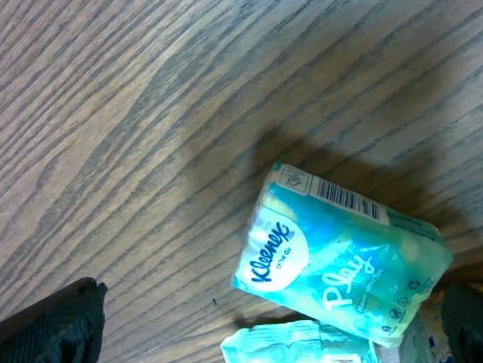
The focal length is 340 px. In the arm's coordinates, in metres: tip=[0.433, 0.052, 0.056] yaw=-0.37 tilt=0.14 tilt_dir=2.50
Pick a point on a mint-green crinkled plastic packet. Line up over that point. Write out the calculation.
Mint-green crinkled plastic packet: at (343, 259)
Spot straight below the gripper: (293, 231)
Gap right in the picture ≈ 0.019 m
Gap up in the picture ≈ -0.010 m
Picture right, in the arm's axes = (cos(yaw), sin(yaw)) = (cos(-0.37), sin(-0.37)) = (0.932, -0.362)
Picture up, in the arm's axes = (-sin(yaw), cos(yaw)) = (0.362, 0.932)
Move = gap right · picture right + gap up · picture up = 0.019 · (0.932, -0.362) + (-0.010) · (0.362, 0.932) = (0.014, -0.016) m
New position = tip + move = (0.433, 0.052) + (0.014, -0.016) = (0.447, 0.036) m
Length of the move = √(0.014² + (-0.016)²) = 0.021 m
Lined up to begin with (within 0.02 m)? 0.021 ≥ 0.02, so no
